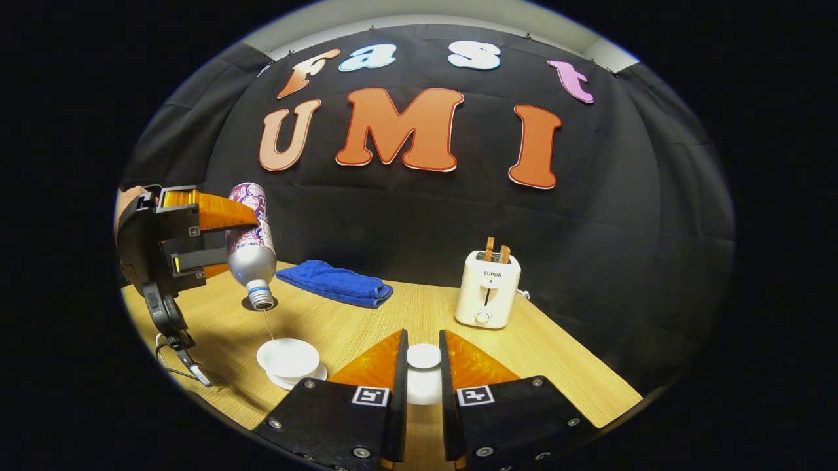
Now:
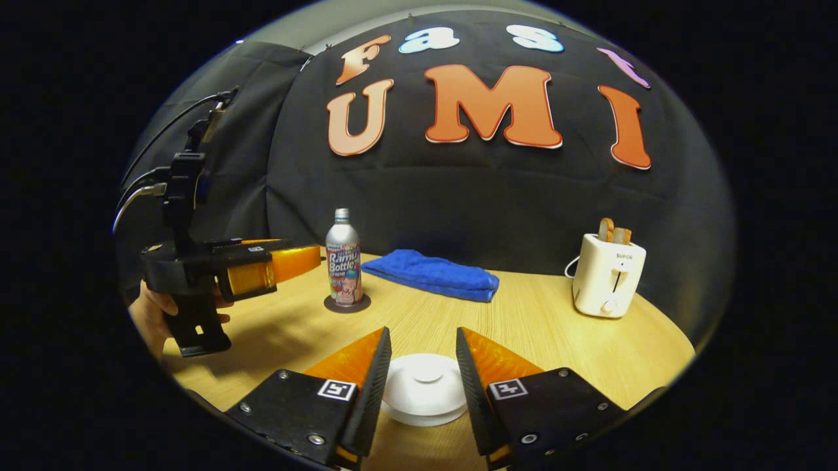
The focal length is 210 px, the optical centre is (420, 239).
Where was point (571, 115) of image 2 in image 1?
[473, 138]
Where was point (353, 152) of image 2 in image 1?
[277, 168]
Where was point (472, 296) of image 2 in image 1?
[360, 302]
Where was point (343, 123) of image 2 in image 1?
[273, 139]
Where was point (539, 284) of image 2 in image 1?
[430, 295]
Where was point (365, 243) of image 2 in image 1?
[282, 252]
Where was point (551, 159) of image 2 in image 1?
[446, 181]
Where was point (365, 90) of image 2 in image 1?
[297, 108]
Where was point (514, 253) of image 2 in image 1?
[408, 266]
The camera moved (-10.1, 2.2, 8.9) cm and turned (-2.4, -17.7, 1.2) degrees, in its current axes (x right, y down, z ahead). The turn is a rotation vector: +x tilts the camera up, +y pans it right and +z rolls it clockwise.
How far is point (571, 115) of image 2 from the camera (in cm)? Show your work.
Same point in image 1: (473, 138)
Lens distortion: too large to triangulate
Depth by eye ≈ 34.6 cm
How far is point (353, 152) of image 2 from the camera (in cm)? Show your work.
Same point in image 1: (277, 168)
Lens distortion: too large to triangulate
Depth by eye ≈ 64.4 cm
